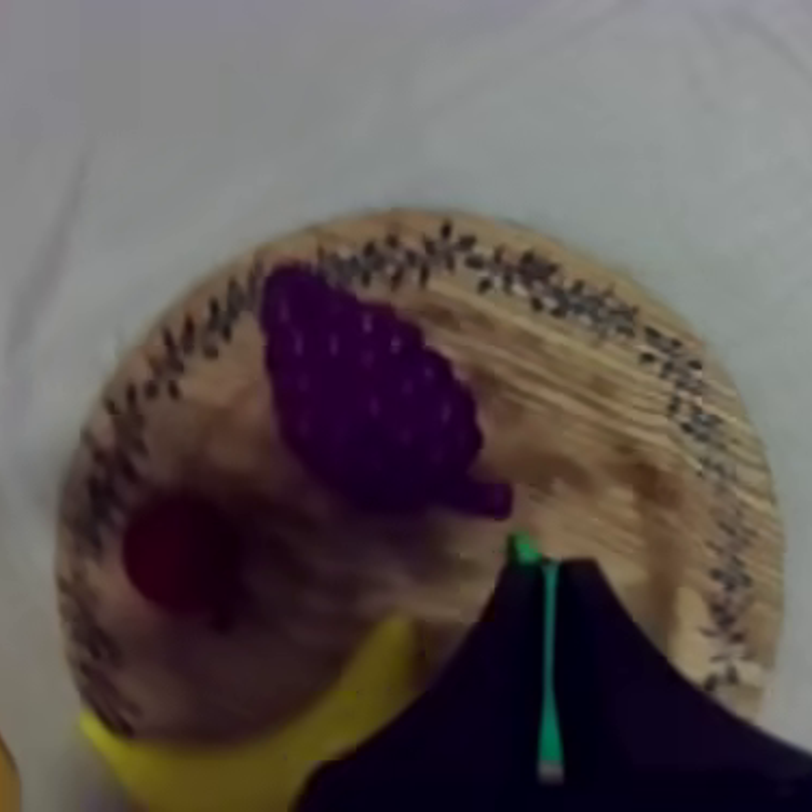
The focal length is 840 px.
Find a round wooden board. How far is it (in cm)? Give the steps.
Pixel: (623, 445)
Endpoints: (405, 211), (423, 628)
Size in the image = √((423 − 405)² + (628 − 211)²) = 417 px
True size ≈ 18.2 cm
Distance = focal length × true size / size in the image = 840 × 18.2 / 417 = 36.7 cm
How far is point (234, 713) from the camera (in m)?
0.336
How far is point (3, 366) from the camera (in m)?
0.345
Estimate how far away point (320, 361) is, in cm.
31.3
